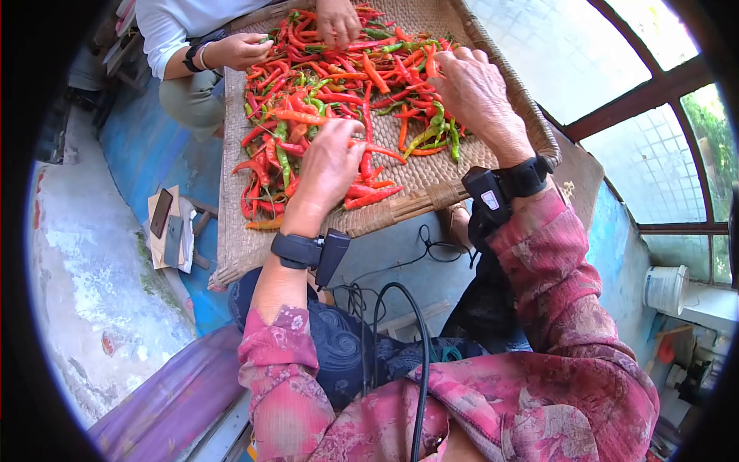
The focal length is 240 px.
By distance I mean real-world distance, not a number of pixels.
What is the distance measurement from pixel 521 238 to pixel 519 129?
0.12m

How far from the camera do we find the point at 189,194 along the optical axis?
711 millimetres

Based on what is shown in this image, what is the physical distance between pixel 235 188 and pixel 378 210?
29.5 cm

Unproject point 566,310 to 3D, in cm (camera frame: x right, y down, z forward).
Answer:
(18.7, 7.8, 18.7)

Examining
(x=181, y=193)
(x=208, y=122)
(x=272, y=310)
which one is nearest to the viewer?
(x=272, y=310)

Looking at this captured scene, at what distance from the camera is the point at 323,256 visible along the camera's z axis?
275 millimetres

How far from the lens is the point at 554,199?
0.21 meters

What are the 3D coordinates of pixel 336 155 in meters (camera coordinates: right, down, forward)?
(-0.059, -0.093, 0.257)

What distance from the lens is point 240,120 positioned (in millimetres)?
378

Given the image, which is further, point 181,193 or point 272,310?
point 181,193

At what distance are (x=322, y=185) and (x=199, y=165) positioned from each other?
2.855 feet

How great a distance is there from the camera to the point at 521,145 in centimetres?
20.3

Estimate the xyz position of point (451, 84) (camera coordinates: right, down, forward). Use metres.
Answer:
(0.068, -0.164, 0.210)

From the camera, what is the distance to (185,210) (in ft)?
1.76

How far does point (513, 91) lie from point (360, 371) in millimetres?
552

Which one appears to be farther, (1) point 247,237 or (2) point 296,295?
(1) point 247,237

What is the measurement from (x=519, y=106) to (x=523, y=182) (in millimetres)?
220

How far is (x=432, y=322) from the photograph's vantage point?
71.4cm

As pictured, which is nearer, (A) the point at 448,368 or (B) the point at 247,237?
(A) the point at 448,368

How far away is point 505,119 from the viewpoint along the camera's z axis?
0.659 ft

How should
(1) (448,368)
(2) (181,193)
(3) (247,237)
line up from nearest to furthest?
1. (1) (448,368)
2. (3) (247,237)
3. (2) (181,193)

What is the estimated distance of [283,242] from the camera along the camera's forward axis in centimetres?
23.4

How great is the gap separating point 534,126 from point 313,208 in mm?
363
